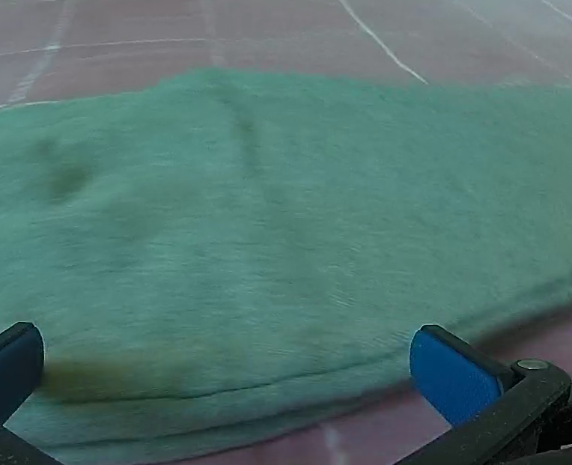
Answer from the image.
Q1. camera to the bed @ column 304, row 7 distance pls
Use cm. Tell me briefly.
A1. Somewhere near 56 centimetres.

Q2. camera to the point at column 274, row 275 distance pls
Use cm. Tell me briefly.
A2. Somewhere near 21 centimetres.

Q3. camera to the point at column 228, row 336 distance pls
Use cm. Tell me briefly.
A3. Somewhere near 18 centimetres.

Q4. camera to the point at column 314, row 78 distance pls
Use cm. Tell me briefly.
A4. Somewhere near 35 centimetres.

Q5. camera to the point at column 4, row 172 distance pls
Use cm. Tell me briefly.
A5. Somewhere near 25 centimetres.

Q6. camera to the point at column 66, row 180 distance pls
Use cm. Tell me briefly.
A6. Somewhere near 25 centimetres.

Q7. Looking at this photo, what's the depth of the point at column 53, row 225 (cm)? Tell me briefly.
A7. Approximately 23 centimetres.

